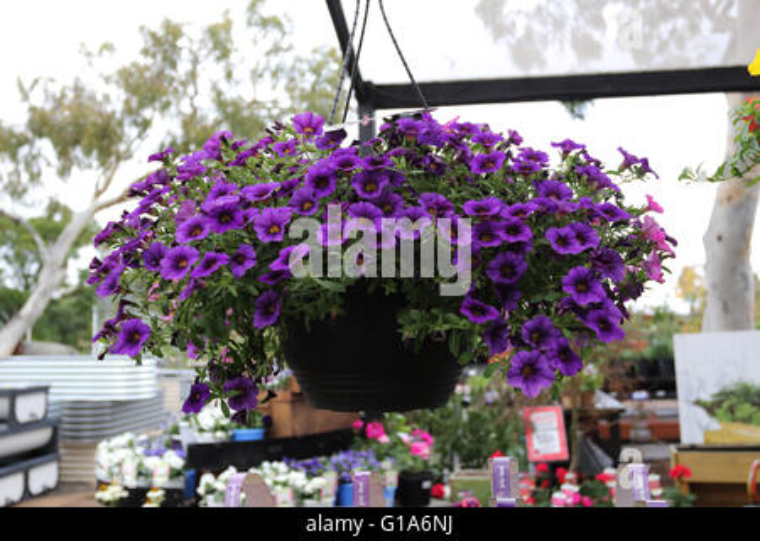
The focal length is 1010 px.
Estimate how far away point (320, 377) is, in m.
1.47
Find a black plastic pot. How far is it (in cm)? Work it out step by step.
Location: (369, 359)
Endpoints: (284, 342), (458, 377)
Apparent size = √((458 − 284)² + (377 − 342)²) = 177 px
Actual size ≈ 25.3 cm
Depth = focal length × actual size / apparent size = 1010 × 25.3 / 177 = 144.4 cm
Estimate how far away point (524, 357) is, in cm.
129.4
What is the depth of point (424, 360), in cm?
144.9
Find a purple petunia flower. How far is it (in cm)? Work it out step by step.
Location: (531, 372)
Endpoints: (510, 360), (549, 386)
Apparent size = √((549 − 510)² + (386 − 360)²) = 47 px
Actual size ≈ 5.9 cm
Depth = focal length × actual size / apparent size = 1010 × 5.9 / 47 = 126.8 cm
